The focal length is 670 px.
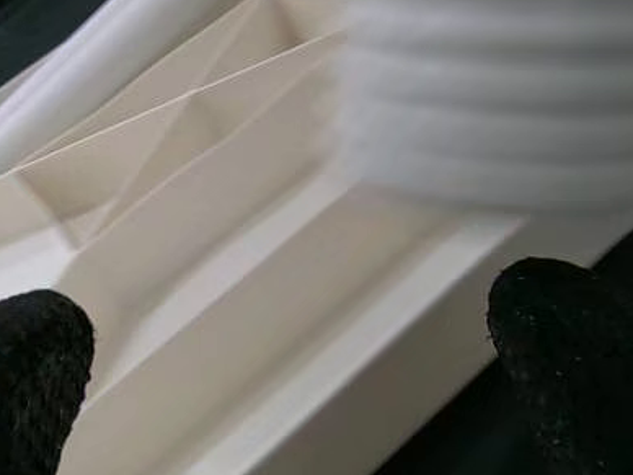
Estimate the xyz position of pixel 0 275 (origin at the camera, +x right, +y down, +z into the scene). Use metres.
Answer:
(-0.148, 0.018, 0.297)

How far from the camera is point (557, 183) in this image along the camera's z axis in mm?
102

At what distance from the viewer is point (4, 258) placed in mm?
306

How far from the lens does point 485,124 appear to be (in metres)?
0.101

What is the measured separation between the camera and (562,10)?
0.091m

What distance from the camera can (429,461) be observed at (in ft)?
0.570

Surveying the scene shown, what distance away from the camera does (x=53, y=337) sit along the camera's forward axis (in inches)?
3.35

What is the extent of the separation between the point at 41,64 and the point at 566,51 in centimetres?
38.3

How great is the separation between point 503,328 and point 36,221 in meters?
0.268

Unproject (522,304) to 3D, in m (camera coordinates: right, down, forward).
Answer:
(0.027, 0.009, 0.091)

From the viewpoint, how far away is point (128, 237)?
0.798 ft

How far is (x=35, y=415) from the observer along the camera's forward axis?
3.00 inches

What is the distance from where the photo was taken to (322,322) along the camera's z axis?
0.632 ft

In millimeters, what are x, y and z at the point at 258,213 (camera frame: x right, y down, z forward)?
(-23, -9, 260)

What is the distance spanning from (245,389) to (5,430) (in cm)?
12.2

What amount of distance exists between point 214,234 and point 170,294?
0.029 meters
